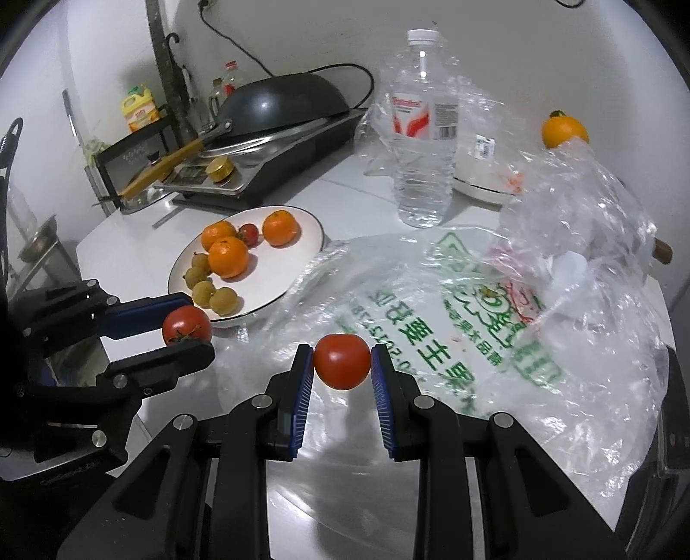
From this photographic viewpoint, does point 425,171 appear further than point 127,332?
Yes

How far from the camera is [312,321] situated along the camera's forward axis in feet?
0.680

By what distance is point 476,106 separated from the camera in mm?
257

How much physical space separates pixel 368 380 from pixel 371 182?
1.044 feet

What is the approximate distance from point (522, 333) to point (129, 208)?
0.864m

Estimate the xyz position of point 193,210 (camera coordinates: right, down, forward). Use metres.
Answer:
(-0.278, -0.134, 0.434)

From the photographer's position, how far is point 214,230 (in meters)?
0.272

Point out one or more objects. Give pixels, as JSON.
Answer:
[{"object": "water bottle", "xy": [425, 141]}, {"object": "clear plastic bag", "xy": [431, 309]}]

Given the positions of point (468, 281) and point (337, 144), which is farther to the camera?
point (337, 144)

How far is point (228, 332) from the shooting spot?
0.734ft

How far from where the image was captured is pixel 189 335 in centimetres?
10.9

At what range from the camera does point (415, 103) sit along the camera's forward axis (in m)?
0.201

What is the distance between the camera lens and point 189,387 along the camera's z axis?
189 millimetres

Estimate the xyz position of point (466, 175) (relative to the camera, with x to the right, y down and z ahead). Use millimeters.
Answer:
(165, -140, 301)

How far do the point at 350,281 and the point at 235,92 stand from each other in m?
0.494

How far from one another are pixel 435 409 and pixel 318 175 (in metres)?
0.441

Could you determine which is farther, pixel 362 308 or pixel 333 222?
pixel 333 222

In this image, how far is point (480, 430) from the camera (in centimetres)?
6.6
